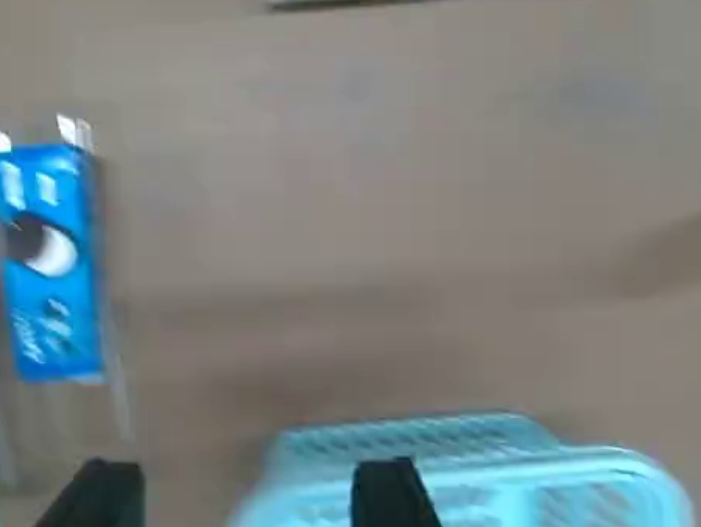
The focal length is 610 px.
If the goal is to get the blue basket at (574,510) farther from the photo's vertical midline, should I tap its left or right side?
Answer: Left
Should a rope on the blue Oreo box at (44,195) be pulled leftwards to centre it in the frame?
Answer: No
